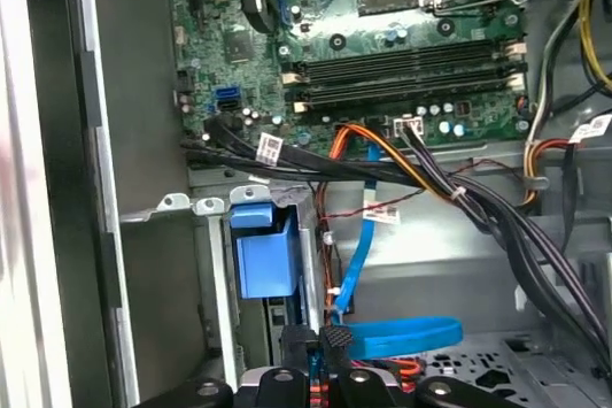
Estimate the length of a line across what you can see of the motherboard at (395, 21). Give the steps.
Physical size ≈ 24.8 cm
Opposite edges: (172, 21), (524, 21)
Size in pixels = 524 - 172 = 352 px
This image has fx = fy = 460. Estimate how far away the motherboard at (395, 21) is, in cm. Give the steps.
Depth = focal length · physical size / size in pixels = 460 · 24.8 / 352 = 32.4 cm
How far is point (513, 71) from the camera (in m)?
0.294
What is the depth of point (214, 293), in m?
0.354
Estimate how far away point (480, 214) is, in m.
0.258
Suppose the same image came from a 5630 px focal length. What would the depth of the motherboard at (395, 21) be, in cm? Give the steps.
Depth = focal length · physical size / size in pixels = 5630 · 24.8 / 352 = 396.7 cm
